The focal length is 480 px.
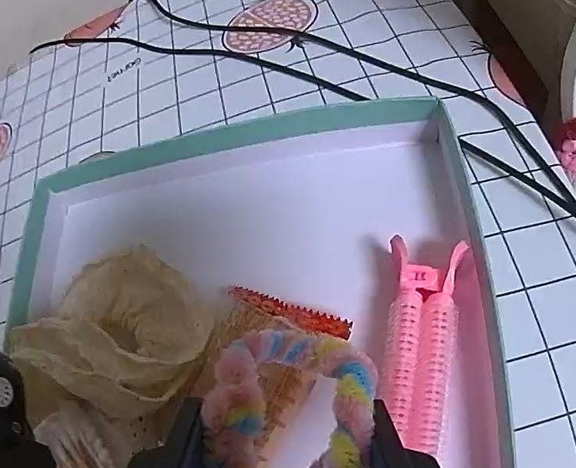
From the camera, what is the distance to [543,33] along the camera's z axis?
0.314 metres

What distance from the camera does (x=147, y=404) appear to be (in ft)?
0.573

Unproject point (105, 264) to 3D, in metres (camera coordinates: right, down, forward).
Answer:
(-0.087, 0.013, 0.214)

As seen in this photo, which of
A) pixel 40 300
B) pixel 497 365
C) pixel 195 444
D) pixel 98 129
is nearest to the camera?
pixel 195 444

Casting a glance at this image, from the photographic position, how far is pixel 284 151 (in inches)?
9.82

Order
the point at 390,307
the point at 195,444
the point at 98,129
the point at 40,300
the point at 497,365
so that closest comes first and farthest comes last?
the point at 195,444
the point at 497,365
the point at 390,307
the point at 40,300
the point at 98,129

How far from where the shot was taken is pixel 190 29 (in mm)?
340

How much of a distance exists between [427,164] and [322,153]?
55 mm

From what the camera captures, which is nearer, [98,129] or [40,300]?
[40,300]

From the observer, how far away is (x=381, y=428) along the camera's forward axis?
3.94 inches

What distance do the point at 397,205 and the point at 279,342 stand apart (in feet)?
0.395

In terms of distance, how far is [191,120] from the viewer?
0.955ft

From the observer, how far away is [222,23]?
0.333 m

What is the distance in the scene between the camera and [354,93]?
0.868 feet

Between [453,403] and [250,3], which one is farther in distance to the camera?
[250,3]

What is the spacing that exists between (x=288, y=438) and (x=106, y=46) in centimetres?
34.1

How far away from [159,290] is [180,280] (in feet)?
0.036

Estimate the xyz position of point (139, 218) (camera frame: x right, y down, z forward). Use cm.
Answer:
(-8.3, -1.0, 26.1)

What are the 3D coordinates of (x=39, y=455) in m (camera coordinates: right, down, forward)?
(-0.079, 0.068, 0.124)

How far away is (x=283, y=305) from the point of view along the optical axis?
0.200 metres

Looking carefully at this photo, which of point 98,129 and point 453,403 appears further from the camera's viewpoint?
point 98,129

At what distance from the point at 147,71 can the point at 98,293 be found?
192 millimetres

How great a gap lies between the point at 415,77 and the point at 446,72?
0.062 ft
